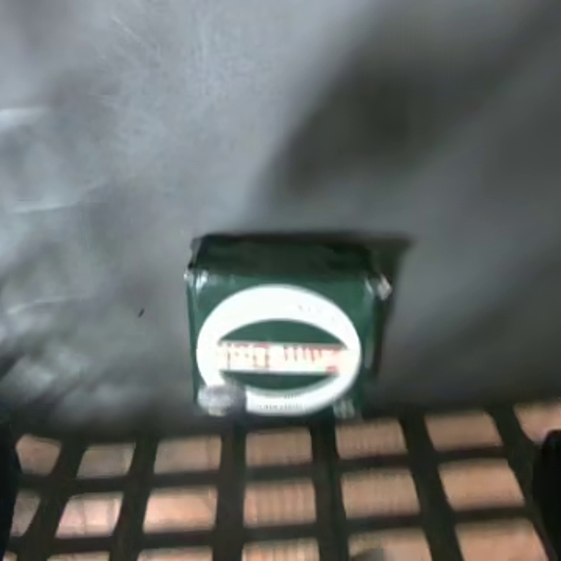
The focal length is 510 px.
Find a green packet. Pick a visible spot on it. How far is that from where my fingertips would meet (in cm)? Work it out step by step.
Where the fingertips would meet: pixel (282, 459), depth ≈ 9.5 cm
Green packet: pixel (287, 324), depth ≈ 17.1 cm
Ahead = object depth − fingertip depth = 17.1 − 9.5 = 7.6 cm
Right of the fingertips ≈ 0.1 cm
Down from the fingertips ≈ -1.9 cm
Total distance = √(ahead² + right² + down²) = √(7.6² + 0.1² + (-1.9)²) = 7.8 cm
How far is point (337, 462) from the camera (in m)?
0.194
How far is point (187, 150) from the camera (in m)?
0.163
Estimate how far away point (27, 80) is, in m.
0.150
